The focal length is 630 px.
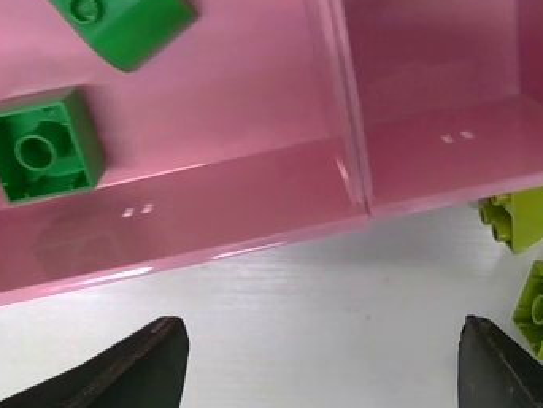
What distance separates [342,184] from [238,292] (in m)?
0.093

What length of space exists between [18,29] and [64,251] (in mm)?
81

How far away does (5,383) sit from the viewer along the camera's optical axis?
28.8 cm

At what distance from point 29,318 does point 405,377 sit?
172 millimetres

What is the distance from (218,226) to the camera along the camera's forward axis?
19.2 centimetres

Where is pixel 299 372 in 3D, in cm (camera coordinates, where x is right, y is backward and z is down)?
(1.3, -28.7, 7.9)

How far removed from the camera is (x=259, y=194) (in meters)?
0.208

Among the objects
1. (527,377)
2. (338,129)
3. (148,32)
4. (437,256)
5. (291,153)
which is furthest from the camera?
(437,256)

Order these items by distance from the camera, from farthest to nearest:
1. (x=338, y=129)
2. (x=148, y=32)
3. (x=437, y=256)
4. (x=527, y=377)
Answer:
(x=437, y=256), (x=148, y=32), (x=338, y=129), (x=527, y=377)

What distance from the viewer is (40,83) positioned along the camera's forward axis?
0.768 feet

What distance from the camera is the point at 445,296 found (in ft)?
0.894

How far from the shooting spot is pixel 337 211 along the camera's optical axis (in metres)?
0.181

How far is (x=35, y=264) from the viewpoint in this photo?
0.198 m

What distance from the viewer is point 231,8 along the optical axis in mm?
224

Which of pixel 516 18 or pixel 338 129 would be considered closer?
pixel 338 129

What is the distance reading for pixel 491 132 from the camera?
206mm

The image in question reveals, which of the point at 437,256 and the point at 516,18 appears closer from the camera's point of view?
the point at 516,18

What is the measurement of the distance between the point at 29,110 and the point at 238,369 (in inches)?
5.65

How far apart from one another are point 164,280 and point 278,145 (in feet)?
0.254

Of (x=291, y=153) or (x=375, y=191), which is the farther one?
(x=291, y=153)

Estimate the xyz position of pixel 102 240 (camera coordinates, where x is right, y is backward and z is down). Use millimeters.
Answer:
(-53, -203, 12)

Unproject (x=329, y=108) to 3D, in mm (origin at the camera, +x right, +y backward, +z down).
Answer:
(19, -199, -30)

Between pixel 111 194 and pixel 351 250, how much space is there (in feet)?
0.325
